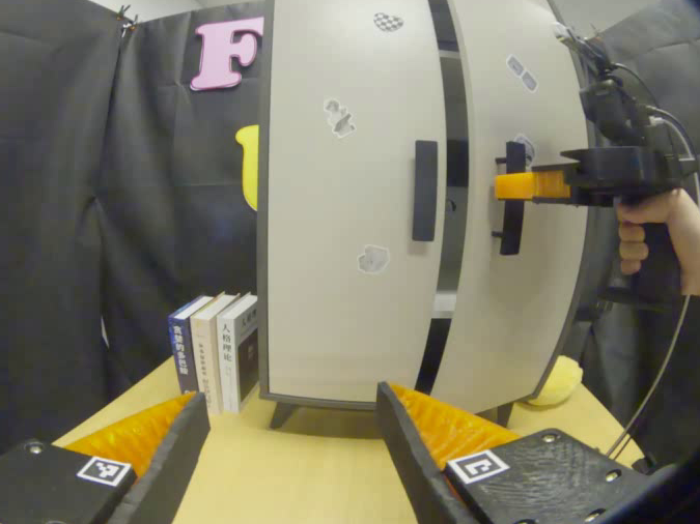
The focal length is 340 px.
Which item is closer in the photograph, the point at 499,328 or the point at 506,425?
the point at 499,328

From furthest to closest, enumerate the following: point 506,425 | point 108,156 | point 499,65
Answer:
point 108,156 → point 506,425 → point 499,65

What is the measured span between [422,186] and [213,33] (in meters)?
1.077

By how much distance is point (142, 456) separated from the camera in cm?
8.0

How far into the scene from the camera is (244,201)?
3.150ft

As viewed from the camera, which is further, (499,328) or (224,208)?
(224,208)

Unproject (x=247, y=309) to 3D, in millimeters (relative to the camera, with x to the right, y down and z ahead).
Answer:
(-208, 114, 653)

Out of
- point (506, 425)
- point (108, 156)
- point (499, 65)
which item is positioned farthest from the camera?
point (108, 156)

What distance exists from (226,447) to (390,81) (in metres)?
0.780

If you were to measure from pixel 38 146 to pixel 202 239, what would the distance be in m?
0.682

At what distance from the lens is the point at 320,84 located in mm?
418

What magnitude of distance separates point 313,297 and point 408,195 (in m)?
0.223

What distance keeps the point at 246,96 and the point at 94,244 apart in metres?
0.791

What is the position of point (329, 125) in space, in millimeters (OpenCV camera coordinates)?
(-24, -220, 436)

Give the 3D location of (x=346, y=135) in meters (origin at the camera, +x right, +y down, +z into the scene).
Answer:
(0.001, -0.203, 0.439)

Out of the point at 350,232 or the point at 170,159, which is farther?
the point at 170,159

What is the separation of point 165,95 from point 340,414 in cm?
122.5

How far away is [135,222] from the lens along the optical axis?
949mm

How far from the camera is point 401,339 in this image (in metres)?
0.520

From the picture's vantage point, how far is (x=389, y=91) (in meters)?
0.422

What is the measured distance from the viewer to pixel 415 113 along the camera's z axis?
0.431 metres

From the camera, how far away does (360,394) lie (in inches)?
21.71

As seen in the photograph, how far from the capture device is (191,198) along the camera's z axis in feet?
3.117
